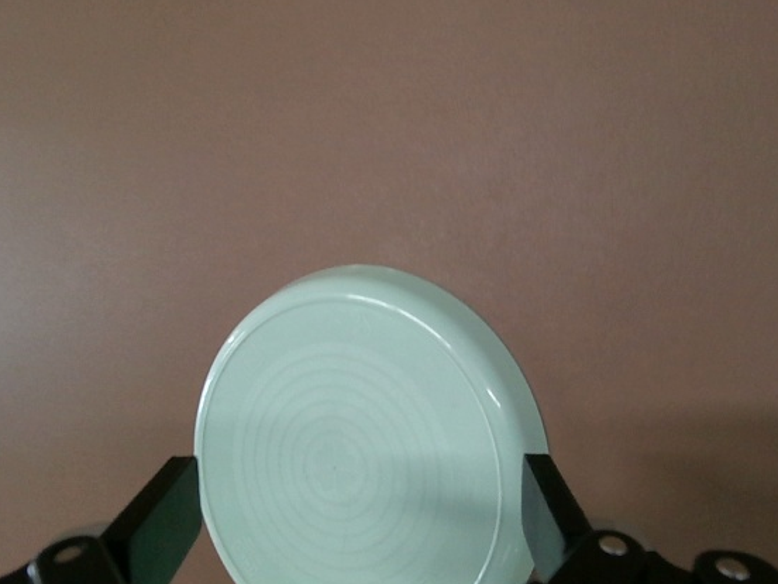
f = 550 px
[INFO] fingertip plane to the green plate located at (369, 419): 7.0 centimeters
